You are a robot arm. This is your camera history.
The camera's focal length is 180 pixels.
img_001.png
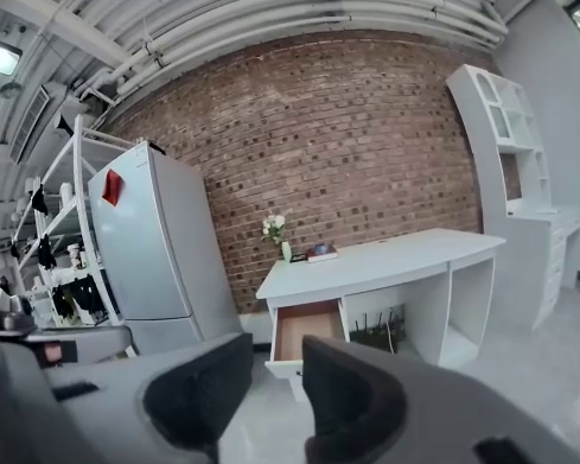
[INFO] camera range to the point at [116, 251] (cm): 67.4
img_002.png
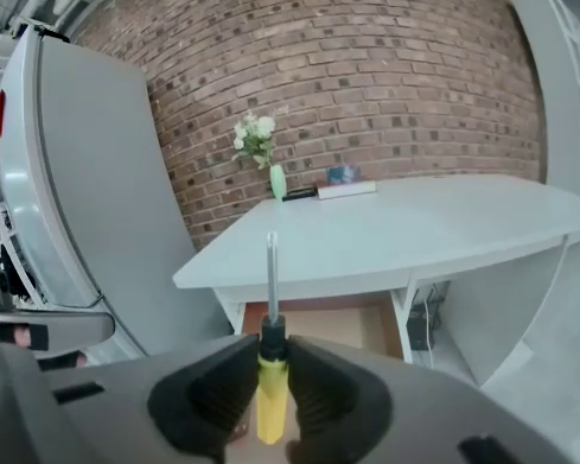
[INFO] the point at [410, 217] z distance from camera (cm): 27.9
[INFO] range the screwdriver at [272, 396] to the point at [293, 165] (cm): 73.0
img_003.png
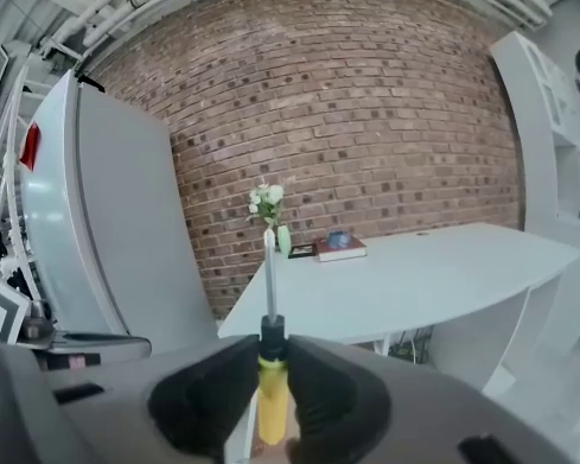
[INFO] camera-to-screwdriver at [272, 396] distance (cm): 8.7
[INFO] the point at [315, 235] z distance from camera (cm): 85.5
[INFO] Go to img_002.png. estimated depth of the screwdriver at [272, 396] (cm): 8.7
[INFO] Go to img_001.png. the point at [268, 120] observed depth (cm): 119.2
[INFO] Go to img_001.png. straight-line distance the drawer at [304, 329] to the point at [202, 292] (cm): 56.6
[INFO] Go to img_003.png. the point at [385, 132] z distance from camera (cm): 76.8
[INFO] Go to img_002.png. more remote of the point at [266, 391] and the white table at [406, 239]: white table at [406, 239]
